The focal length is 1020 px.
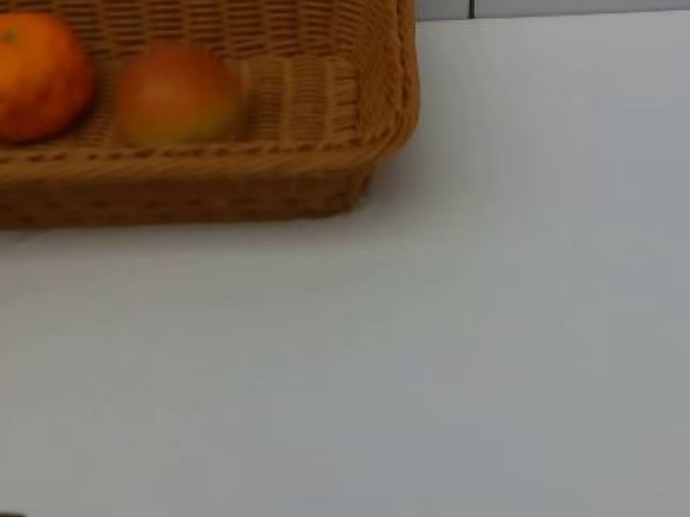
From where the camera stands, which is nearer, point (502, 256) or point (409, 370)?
point (409, 370)

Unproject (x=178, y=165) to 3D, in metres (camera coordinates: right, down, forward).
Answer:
(-0.075, -0.042, 0.467)

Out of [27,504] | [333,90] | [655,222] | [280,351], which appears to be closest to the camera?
[27,504]

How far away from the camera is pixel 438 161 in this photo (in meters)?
0.553

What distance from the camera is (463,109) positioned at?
58.4cm

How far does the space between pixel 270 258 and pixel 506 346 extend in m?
0.127

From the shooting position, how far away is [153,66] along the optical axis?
52.8cm

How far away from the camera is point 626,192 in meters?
0.525

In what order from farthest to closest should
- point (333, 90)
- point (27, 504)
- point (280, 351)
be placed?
1. point (333, 90)
2. point (280, 351)
3. point (27, 504)

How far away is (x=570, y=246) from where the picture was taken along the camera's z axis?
0.501 meters

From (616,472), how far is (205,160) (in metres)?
0.225

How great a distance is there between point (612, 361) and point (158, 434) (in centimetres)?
20.1

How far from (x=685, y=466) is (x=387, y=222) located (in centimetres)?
19.3

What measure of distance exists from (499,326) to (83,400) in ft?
0.620

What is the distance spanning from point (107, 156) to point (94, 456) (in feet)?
0.447

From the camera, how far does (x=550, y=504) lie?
0.401 m

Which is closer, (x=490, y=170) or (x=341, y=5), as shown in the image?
(x=490, y=170)

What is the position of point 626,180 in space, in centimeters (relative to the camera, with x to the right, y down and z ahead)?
(14.8, -4.1, 53.3)

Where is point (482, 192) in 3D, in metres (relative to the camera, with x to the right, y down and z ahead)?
(0.072, -0.035, 0.534)

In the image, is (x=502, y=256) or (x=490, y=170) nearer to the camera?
(x=502, y=256)

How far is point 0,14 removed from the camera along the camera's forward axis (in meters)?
0.561

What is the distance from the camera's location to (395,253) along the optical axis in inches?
19.94

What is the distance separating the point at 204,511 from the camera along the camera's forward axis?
41.2 centimetres
